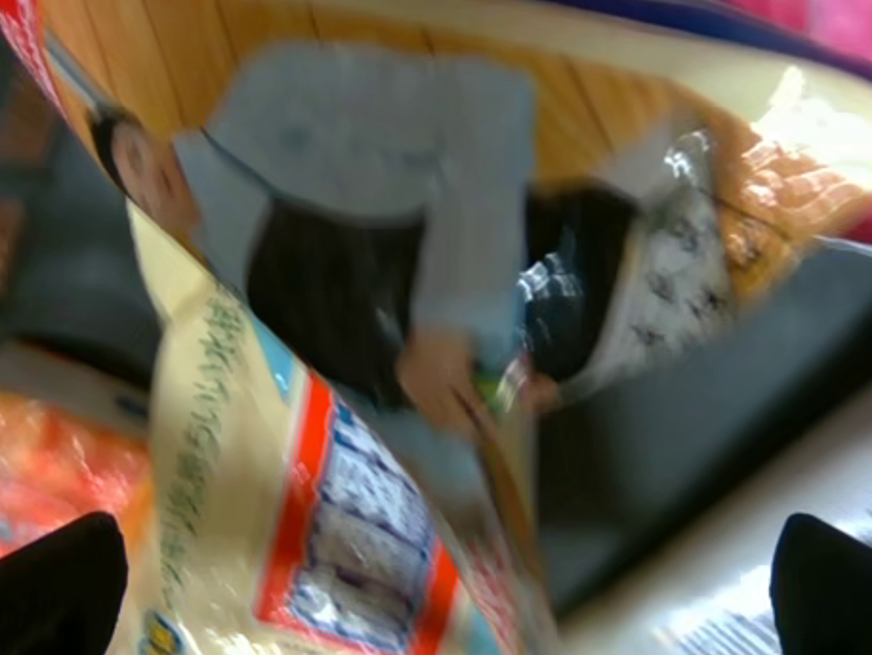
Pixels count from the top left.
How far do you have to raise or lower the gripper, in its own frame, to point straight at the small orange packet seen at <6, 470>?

2.1 cm down

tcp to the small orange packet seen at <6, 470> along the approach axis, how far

4.4 cm

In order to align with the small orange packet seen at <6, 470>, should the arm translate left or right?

left

